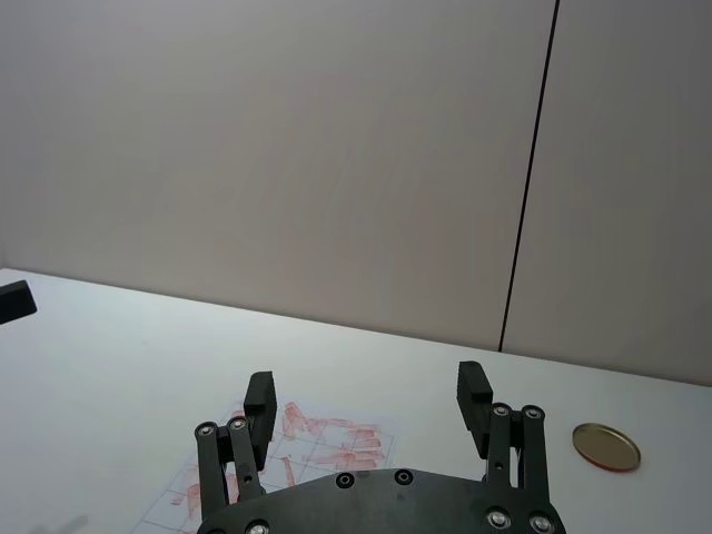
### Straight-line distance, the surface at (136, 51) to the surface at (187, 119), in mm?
About 117 millimeters, straight-line.

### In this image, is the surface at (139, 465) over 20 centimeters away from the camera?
Yep.

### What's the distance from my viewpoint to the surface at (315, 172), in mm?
The camera is 637 millimeters from the surface at (315, 172).

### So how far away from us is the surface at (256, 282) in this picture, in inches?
Maybe 28.0 inches.

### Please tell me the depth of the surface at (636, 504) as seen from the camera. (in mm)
421 millimeters from the camera.

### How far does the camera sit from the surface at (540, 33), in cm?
The depth is 51.5 centimeters.

